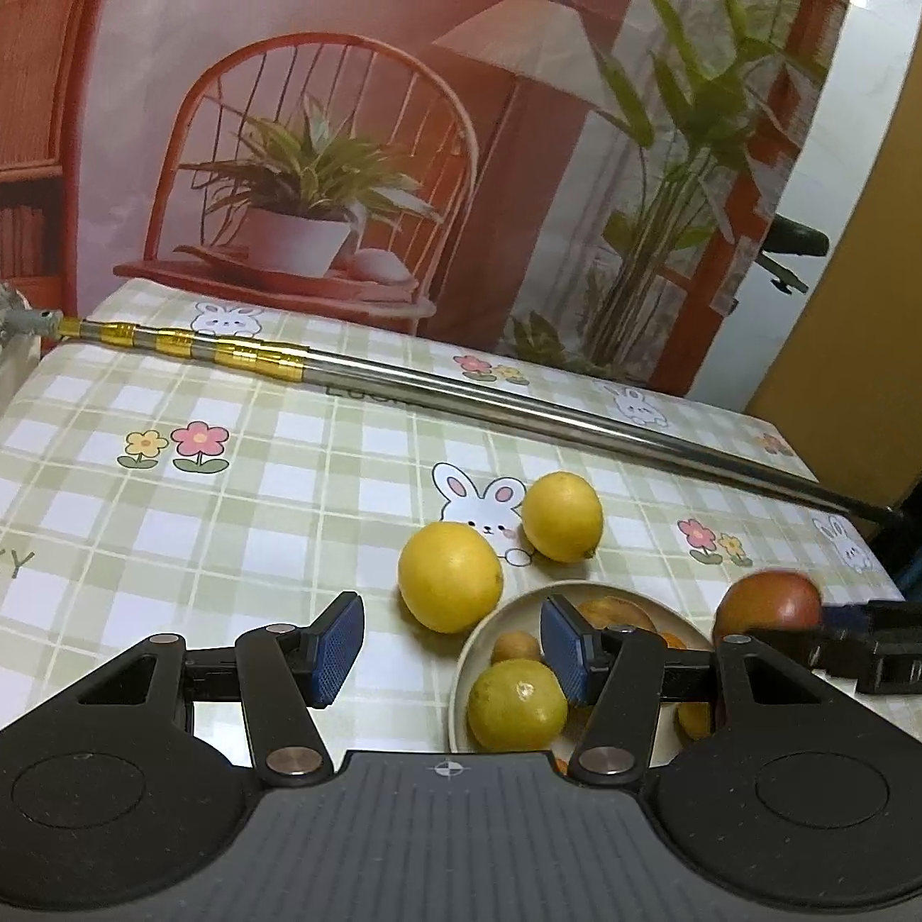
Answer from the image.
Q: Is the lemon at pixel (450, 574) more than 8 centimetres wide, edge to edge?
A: no
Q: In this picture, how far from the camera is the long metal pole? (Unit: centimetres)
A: Relative to the camera, the long metal pole sits at a depth of 40.7 centimetres.
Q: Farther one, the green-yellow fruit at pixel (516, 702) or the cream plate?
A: Between the cream plate and the green-yellow fruit at pixel (516, 702), the one that lies farther from the camera is the cream plate.
